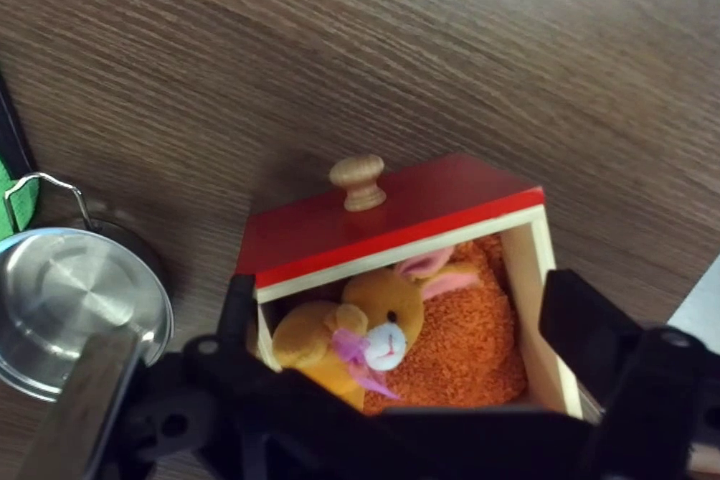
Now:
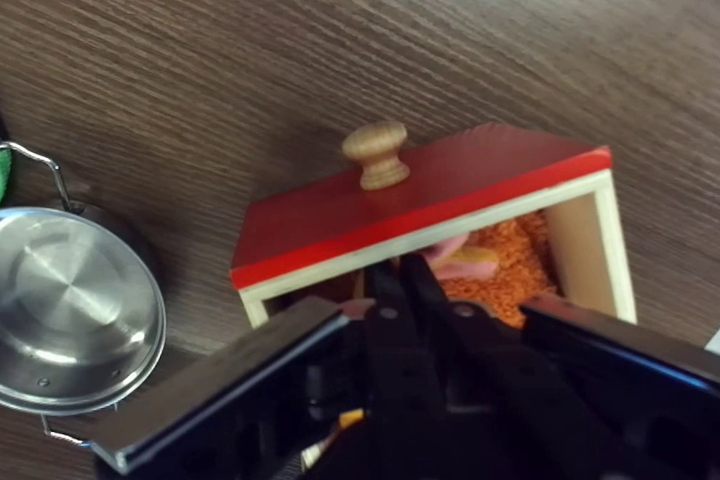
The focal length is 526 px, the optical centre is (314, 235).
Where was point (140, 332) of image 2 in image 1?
[150, 332]
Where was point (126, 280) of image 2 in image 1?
[138, 286]
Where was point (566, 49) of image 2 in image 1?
[518, 86]
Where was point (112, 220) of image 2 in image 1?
[125, 236]
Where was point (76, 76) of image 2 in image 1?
[94, 113]
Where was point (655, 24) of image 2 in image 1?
[595, 64]
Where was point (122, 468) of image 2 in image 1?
on the gripper
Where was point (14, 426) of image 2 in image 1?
[39, 415]
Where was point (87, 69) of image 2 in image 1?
[104, 107]
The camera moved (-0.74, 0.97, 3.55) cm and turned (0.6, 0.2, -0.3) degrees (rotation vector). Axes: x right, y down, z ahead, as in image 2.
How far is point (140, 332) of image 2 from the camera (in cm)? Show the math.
In image 1: (150, 332)
Lens distortion: small
With the camera's turn undone = (150, 332) rotated by (-0.6, -0.2, 0.3) degrees = (147, 337)
Parallax in x = 147 − 140 = 7 px, too small to triangulate
Depth by eye ≈ 25.9 cm
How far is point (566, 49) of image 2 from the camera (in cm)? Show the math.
In image 1: (518, 86)
Lens distortion: small
With the camera's turn undone = (518, 86) rotated by (-0.6, -0.2, 0.3) degrees = (516, 93)
Parallax in x = 516 − 566 = -50 px
Pixels from centre = 516 − 314 = 202 px
Depth = (focal length × move right − pixels from centre × move ahead) ÷ parallax = (526 × (-0.74) − 202 × 3.55) ÷ (-50) = (-389.24 − 717.1) ÷ (-50) = -1106.34 ÷ (-50) = 22.1 cm
